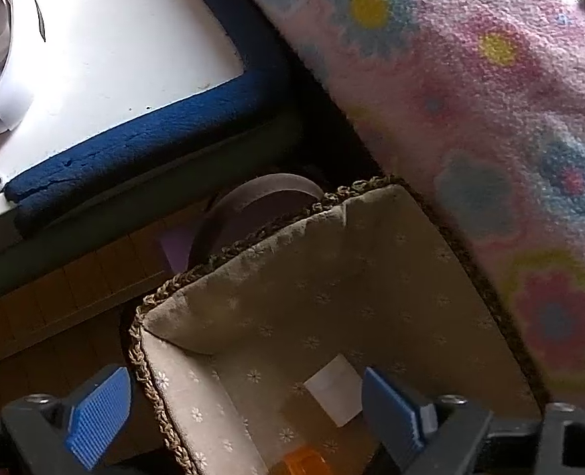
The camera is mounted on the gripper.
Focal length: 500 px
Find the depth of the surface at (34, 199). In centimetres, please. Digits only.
29.4

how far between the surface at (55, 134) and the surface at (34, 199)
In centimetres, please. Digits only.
5.3

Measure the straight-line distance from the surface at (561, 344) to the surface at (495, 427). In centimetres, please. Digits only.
18.3

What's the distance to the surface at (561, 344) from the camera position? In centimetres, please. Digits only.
24.2

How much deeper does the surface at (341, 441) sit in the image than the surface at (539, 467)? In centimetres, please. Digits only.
25.0

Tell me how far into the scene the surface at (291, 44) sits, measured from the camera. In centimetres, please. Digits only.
34.5

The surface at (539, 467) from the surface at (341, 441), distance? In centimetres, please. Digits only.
27.0

